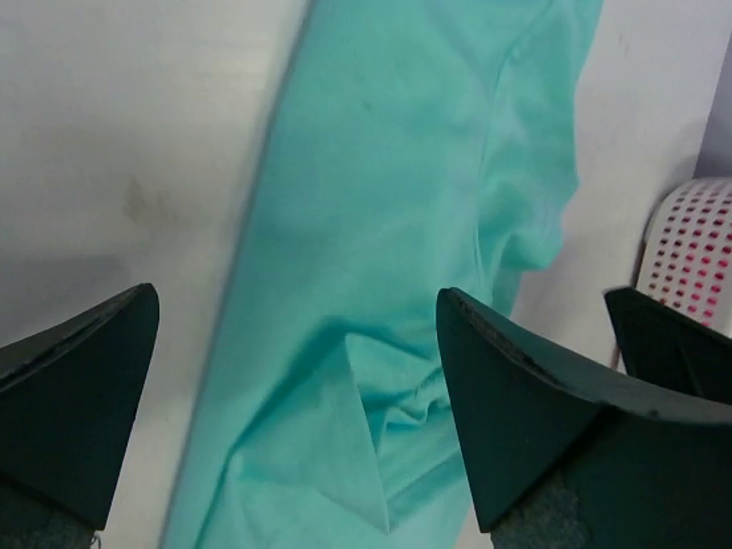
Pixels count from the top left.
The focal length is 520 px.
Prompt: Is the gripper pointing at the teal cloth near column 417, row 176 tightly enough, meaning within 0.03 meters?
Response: no

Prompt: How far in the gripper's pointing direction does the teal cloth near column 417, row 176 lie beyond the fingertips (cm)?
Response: 8.6

